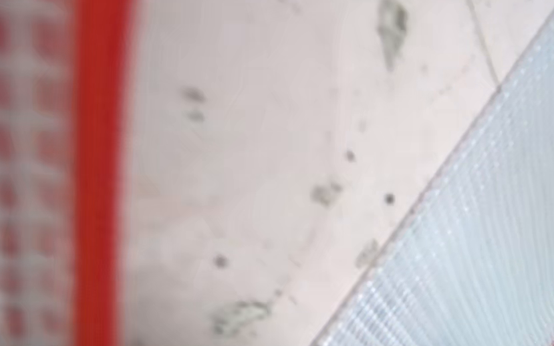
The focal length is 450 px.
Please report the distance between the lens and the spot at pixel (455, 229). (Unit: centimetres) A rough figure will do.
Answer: 10 centimetres
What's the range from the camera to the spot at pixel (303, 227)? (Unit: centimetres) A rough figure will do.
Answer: 7 centimetres
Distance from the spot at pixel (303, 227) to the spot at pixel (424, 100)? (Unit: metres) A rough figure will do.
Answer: 0.03 metres
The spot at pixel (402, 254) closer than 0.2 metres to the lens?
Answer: yes
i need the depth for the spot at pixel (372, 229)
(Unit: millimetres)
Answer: 83 millimetres
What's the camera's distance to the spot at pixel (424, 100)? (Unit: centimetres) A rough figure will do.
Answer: 8 centimetres
